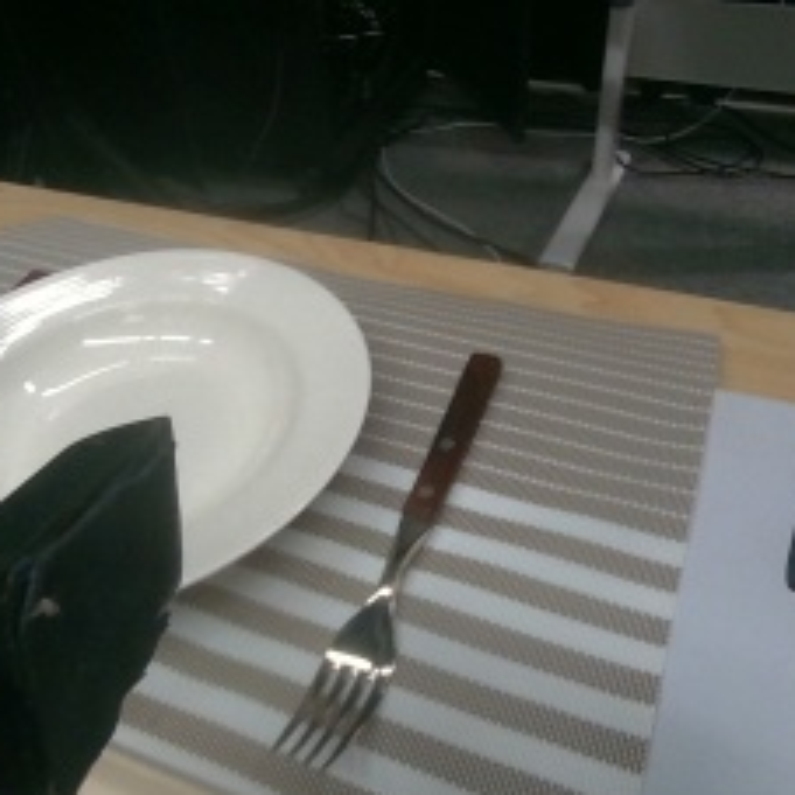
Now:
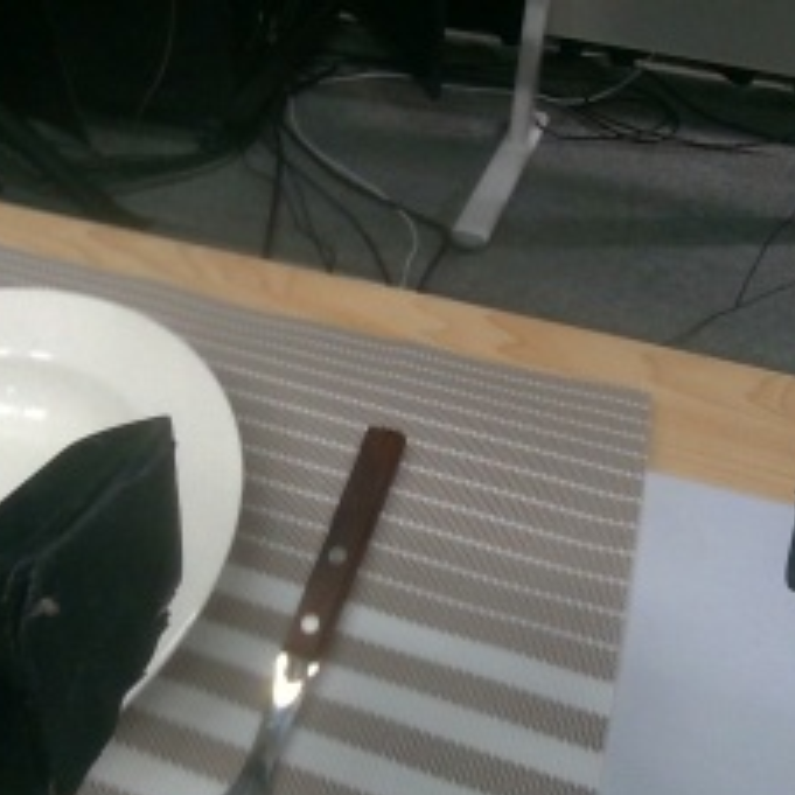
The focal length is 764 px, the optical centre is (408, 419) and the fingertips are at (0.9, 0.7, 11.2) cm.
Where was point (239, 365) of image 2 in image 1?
[360, 317]
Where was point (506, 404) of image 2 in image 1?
[589, 343]
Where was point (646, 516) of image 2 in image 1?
[714, 422]
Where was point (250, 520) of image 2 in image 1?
[372, 423]
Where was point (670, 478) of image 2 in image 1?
[737, 394]
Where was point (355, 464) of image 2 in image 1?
[460, 382]
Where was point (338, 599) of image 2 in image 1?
[447, 479]
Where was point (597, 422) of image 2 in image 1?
[670, 355]
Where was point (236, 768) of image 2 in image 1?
[366, 596]
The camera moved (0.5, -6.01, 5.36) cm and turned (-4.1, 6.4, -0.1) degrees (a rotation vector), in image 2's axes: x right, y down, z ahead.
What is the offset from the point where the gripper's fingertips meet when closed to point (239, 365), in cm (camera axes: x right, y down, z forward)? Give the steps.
Same point in image 1: (360, 317)
Lens distortion: small
Without the rotation = (360, 317) rotated by (4.1, -6.4, 0.1) degrees = (272, 259)
Disparity in y = 259 - 365 = -106 px
Pixels from centre = 259 - 419 = -160 px
Depth = (focal length * move down - pixels from centre * move ahead) / disparity = (764 * (-6.01) - (-160) * 5.36) / (-106) = (-4591.64 - (-857.6)) / (-106) = -3734.04 / (-106) = 35.2 cm
Right of the camera = (x - centre x) * depth / focal length = (239 - 408) * 35.2 / 764 = -7.8 cm
Down from the camera = (y - centre y) * depth / focal length = (365 - 419) * 35.2 / 764 = -2.5 cm
Offset = (right, down, depth) - fingertips = (-7.8, -2.5, 35.2) - (0.9, 0.7, 11.2) = (-8.7, -3.2, 24.0) cm
Between the fingers? no
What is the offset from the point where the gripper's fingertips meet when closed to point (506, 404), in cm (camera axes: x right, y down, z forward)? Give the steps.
Same point in image 1: (589, 343)
Lens distortion: small
Without the rotation = (589, 343) rotated by (4.1, -6.4, 0.1) degrees = (502, 290)
Disparity in y = 290 - 404 = -114 px
Pixels from centre = 290 - 419 = -129 px
Depth = (focal length * move down - pixels from centre * move ahead) / disparity = (764 * (-6.01) - (-129) * 5.36) / (-114) = (-4591.64 - (-691.44)) / (-114) = -3900.2 / (-114) = 34.2 cm
Right of the camera = (x - centre x) * depth / focal length = (506 - 408) * 34.2 / 764 = 4.4 cm
Down from the camera = (y - centre y) * depth / focal length = (404 - 419) * 34.2 / 764 = -0.7 cm
Offset = (right, down, depth) - fingertips = (4.4, -0.7, 34.2) - (0.9, 0.7, 11.2) = (3.5, -1.4, 23.0) cm
Between the fingers? no
